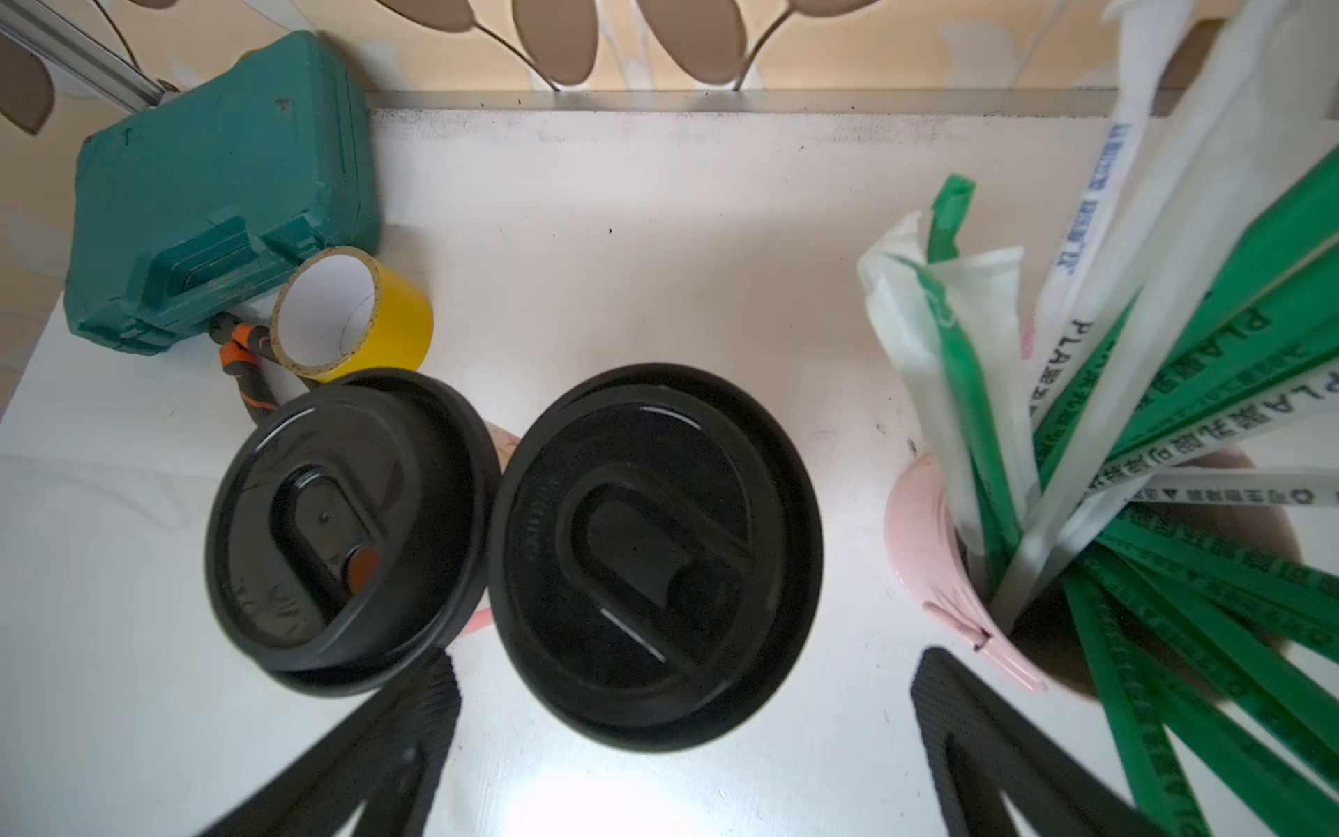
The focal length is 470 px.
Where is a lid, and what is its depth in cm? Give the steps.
Location: (657, 538)
Endpoints: (489, 557), (821, 557)
Apparent span = 821 - 489 = 332 px
Physical span: about 8.3 cm
Distance from the camera = focal length * physical span / apparent span = 470 * 8.3 / 332 = 11.8 cm
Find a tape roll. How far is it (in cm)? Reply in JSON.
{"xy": [365, 335], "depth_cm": 31.0}
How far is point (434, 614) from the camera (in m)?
0.129
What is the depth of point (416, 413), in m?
0.136
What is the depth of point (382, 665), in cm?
12.9
